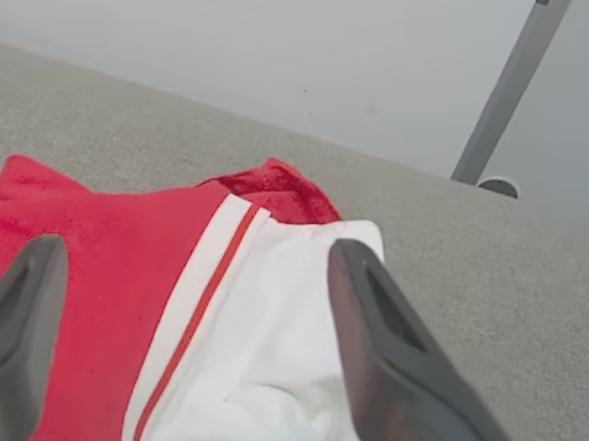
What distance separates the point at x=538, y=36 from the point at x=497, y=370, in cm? 40.9 cm
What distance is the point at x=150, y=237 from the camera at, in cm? 22.8 cm
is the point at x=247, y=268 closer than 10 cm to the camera nope
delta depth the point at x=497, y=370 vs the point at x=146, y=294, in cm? 10.8 cm
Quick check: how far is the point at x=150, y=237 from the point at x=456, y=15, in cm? 44.5 cm
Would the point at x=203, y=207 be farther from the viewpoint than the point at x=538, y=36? nope
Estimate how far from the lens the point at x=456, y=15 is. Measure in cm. 58.5 cm
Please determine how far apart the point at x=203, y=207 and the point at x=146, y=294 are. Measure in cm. 4.3 cm
